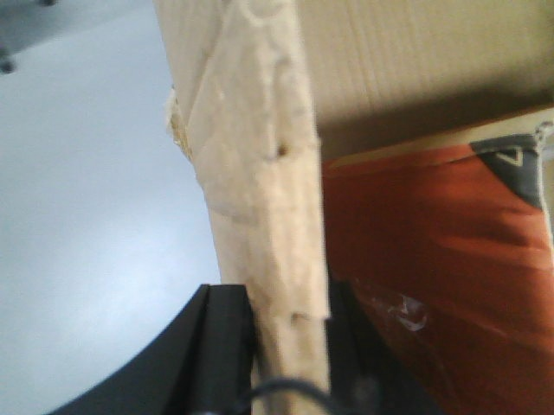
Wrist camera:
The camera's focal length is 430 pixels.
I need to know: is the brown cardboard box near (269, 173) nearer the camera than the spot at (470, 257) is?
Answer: Yes.
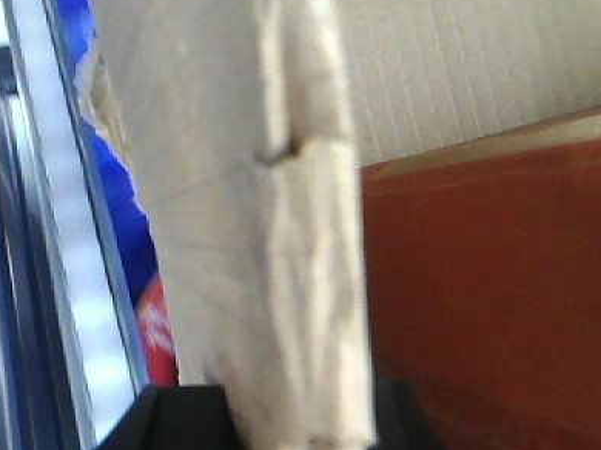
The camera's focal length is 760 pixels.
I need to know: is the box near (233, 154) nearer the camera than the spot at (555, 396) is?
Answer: Yes.
